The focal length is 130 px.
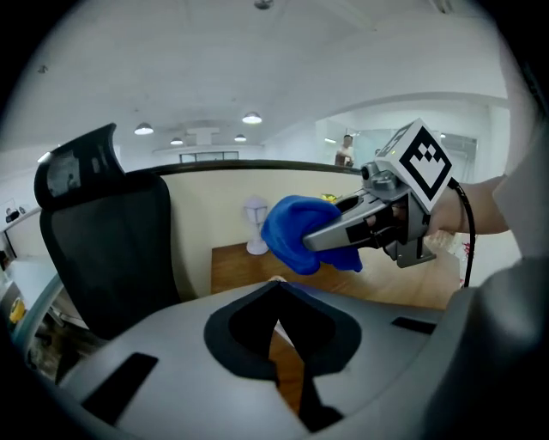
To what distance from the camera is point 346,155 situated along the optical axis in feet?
7.621

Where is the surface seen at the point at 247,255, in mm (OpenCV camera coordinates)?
(-98, 121, 408)

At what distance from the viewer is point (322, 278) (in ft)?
1.085

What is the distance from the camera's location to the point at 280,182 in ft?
1.461

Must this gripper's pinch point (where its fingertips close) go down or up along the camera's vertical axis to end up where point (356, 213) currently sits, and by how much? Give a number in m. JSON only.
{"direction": "up", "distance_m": 0.059}

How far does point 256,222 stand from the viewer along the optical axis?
372 millimetres

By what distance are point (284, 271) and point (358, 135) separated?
191.43 inches

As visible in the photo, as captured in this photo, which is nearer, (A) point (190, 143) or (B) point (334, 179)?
(B) point (334, 179)

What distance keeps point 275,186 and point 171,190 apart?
0.331 m

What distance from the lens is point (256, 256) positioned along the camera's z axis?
0.405 metres

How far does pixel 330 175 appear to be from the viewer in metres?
0.523

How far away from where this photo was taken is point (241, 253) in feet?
1.356

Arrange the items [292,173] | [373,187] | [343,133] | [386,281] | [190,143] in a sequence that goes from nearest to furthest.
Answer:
[373,187], [386,281], [292,173], [343,133], [190,143]

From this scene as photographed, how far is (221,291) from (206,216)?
0.234 meters

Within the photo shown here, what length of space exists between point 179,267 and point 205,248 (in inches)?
5.45

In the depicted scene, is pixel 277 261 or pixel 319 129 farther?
pixel 319 129

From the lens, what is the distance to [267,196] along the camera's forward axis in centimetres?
44.4

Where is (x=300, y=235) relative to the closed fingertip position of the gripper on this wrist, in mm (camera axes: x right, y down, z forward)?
(21, -33, 48)

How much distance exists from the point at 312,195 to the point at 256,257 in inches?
12.81

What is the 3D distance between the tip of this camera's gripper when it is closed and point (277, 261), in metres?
0.291

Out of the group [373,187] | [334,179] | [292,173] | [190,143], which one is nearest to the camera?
[373,187]

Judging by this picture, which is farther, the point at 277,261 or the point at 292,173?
the point at 292,173

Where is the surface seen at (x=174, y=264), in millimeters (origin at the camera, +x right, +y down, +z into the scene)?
(-382, 170, 393)

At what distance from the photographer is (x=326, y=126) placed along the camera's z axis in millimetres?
2918

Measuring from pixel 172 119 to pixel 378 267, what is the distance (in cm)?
628.7

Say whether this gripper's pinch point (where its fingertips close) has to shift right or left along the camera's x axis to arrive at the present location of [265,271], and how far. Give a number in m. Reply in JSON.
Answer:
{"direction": "left", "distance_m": 0.042}

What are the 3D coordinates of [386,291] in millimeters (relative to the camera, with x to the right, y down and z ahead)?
(300, 202, 266)
